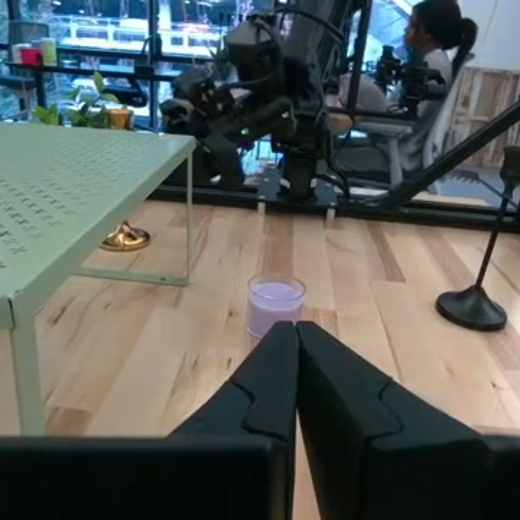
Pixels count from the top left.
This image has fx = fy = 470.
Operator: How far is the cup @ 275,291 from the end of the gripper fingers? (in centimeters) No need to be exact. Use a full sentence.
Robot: The distance from the fingertips to the cup @ 275,291 is 33 centimeters.
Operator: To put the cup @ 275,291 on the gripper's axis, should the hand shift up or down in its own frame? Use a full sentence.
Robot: In the end effector's frame, pointing straight at the cup @ 275,291 requires the gripper to move down.
